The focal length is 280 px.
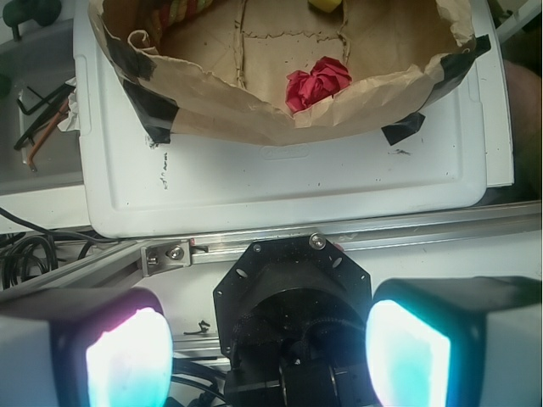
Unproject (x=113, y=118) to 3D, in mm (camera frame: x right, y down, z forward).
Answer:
(-152, -93, 286)

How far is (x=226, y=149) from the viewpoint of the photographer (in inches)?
11.15

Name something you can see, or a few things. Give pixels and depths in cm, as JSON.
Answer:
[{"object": "white tray", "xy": [280, 181], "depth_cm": 28.3}, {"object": "metal rail", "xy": [229, 245], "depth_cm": 29.6}, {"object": "red paper", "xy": [316, 83], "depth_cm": 24.0}]

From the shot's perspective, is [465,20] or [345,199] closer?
[465,20]

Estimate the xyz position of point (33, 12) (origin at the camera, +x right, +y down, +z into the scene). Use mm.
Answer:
(-270, -234, 294)

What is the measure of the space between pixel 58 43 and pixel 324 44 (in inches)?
12.93

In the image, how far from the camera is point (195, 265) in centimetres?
31.2

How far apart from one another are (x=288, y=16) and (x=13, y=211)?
1.325 feet

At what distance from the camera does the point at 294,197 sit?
11.15 inches

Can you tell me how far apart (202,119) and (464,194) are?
26.8 centimetres

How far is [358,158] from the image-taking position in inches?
10.91

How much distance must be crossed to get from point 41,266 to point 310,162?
1.132 ft

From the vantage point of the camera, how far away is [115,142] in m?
0.289

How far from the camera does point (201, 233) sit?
297 millimetres

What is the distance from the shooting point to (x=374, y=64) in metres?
0.272

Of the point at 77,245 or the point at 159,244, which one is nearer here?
the point at 159,244

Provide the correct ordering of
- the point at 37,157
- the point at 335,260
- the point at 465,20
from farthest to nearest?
the point at 37,157, the point at 335,260, the point at 465,20

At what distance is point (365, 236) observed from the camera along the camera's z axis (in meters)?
0.283
